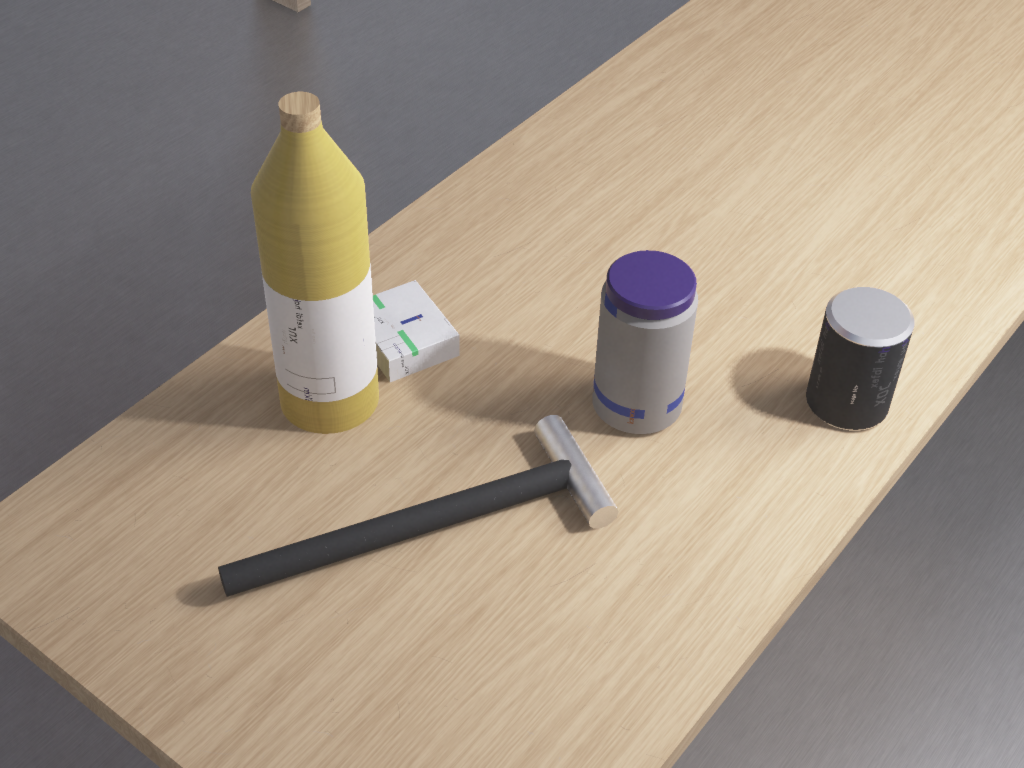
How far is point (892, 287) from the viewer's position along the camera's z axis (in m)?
1.380

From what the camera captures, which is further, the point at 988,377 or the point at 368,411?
the point at 988,377

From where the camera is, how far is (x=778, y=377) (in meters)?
1.289

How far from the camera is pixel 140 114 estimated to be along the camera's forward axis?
2854 millimetres

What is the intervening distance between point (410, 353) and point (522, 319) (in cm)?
13.0

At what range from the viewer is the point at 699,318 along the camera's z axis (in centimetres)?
134.3

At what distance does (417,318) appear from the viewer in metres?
1.295

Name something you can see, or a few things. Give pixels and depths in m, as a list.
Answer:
- can [859, 357]: 1.178 m
- box [411, 332]: 1.281 m

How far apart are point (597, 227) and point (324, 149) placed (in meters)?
0.444

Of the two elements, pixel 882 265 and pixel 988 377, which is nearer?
pixel 882 265

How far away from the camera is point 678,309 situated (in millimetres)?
1136

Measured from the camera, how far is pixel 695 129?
1562 mm

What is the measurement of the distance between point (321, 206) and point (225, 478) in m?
0.268

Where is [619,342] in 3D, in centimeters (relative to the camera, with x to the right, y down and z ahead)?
(8.8, -3.4, 116.2)

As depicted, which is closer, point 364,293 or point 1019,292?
point 364,293

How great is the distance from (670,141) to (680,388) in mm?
430

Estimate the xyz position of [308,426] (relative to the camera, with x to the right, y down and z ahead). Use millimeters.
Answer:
(-177, 37, 1226)

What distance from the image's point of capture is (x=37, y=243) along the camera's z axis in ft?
8.408
